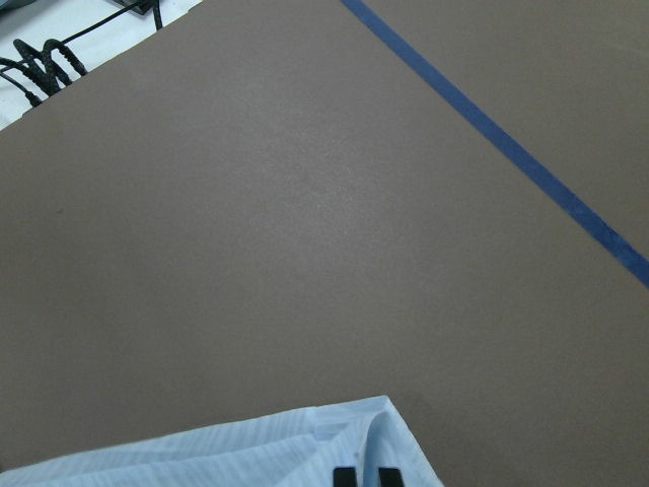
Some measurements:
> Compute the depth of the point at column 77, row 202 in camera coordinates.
10.5 in
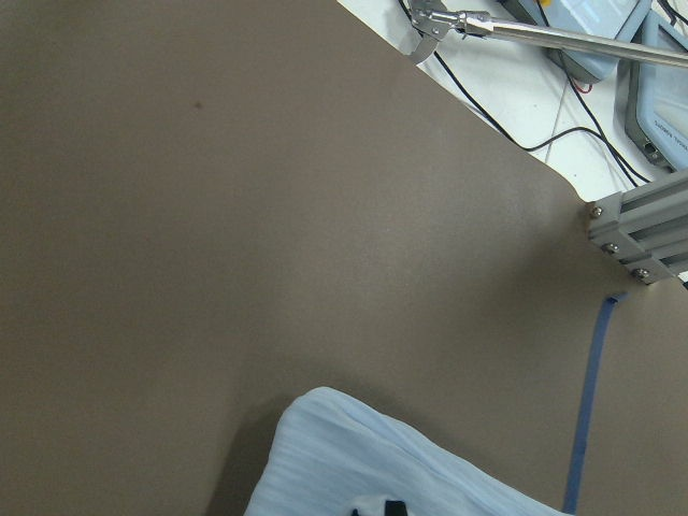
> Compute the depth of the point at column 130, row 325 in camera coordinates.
7.8 in
